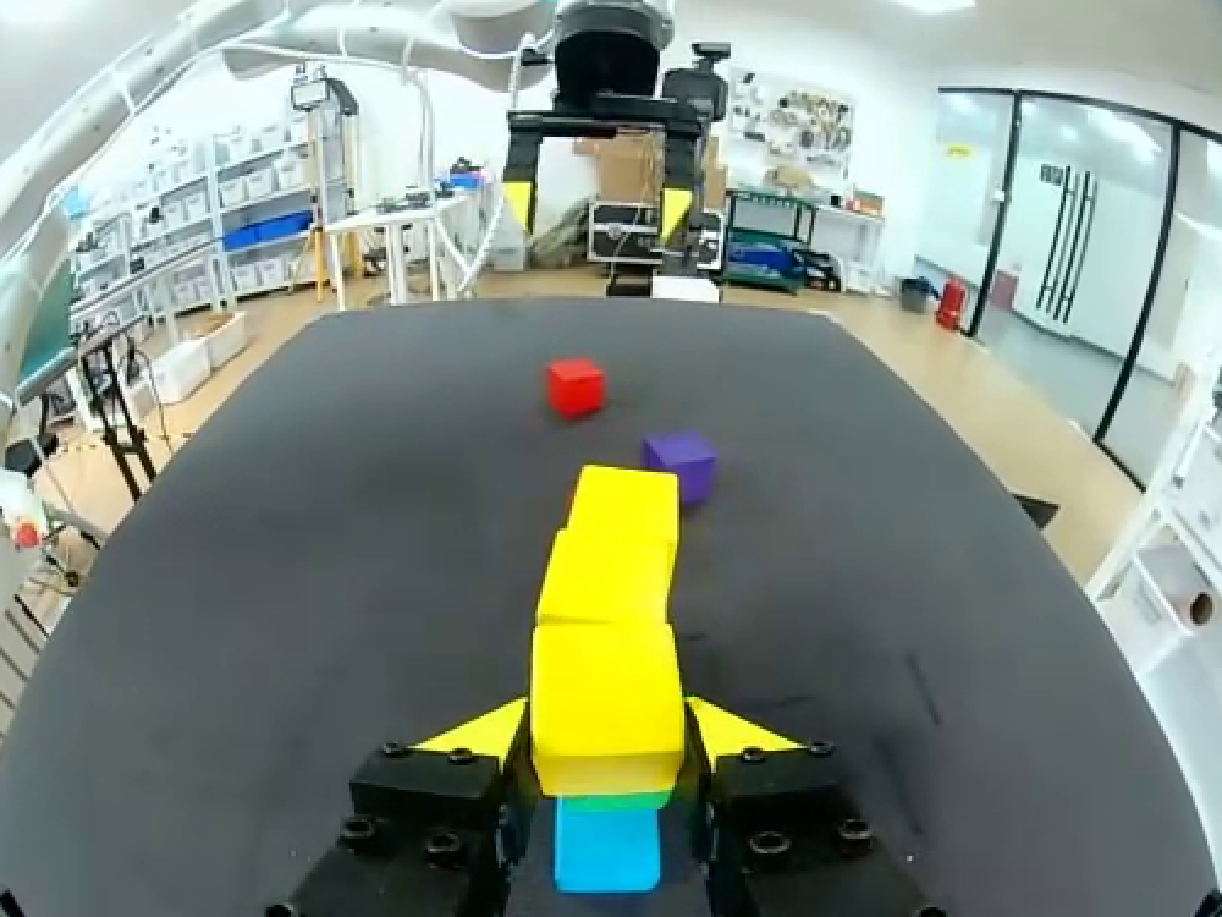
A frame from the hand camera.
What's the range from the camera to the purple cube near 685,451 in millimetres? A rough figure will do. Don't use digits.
Two hundred eighty-three millimetres

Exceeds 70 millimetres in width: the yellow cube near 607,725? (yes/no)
No

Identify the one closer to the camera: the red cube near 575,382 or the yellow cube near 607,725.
The yellow cube

